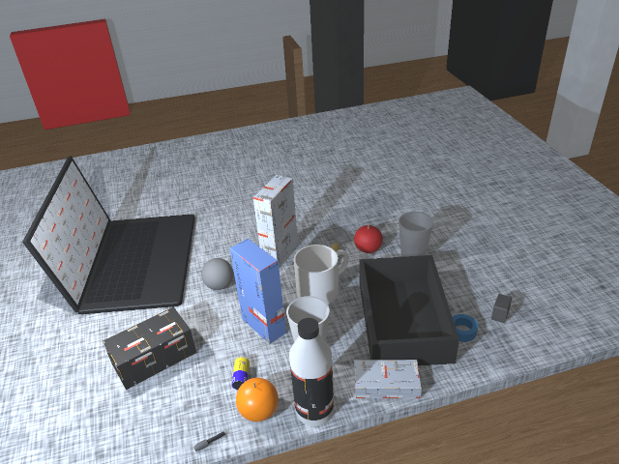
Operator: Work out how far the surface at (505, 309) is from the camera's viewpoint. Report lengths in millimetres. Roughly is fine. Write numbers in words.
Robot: One thousand twenty-seven millimetres.
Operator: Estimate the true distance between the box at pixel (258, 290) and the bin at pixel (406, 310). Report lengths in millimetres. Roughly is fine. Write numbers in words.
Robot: Two hundred ninety-nine millimetres.
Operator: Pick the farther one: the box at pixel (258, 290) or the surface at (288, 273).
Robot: The surface at (288, 273).
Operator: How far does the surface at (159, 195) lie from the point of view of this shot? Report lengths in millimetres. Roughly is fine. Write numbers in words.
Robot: One thousand four hundred fifty-three millimetres.
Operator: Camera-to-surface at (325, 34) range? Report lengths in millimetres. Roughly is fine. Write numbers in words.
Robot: Two thousand three hundred seventy millimetres.
